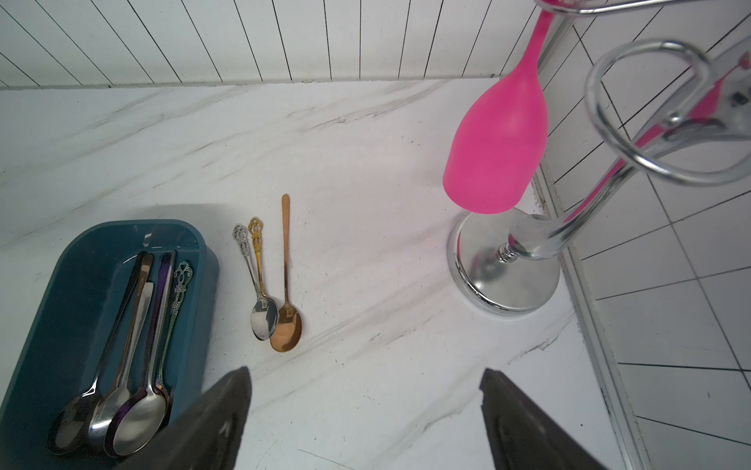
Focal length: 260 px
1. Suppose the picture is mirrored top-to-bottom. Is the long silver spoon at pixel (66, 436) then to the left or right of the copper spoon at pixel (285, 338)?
left
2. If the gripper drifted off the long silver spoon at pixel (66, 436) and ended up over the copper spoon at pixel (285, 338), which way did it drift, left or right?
right
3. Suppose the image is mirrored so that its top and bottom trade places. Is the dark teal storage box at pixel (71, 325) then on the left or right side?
left
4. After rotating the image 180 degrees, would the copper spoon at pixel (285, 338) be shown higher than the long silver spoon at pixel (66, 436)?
no
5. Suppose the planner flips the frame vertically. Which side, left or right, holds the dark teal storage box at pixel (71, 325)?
left
